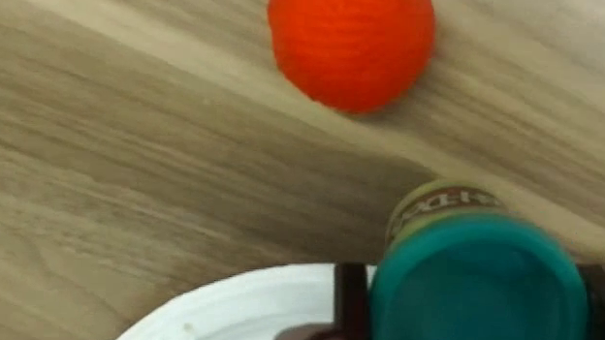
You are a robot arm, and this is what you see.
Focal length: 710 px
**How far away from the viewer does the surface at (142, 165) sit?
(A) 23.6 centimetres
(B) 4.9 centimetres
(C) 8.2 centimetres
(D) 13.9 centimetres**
A

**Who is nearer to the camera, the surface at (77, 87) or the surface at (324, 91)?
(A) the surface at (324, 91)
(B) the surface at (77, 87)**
A

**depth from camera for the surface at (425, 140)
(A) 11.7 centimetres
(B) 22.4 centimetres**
B

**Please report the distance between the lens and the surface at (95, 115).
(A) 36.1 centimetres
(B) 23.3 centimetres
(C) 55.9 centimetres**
B

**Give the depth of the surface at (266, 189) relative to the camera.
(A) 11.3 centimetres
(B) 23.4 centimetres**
B

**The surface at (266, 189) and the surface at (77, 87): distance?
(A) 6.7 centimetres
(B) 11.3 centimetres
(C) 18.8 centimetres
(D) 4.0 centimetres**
A

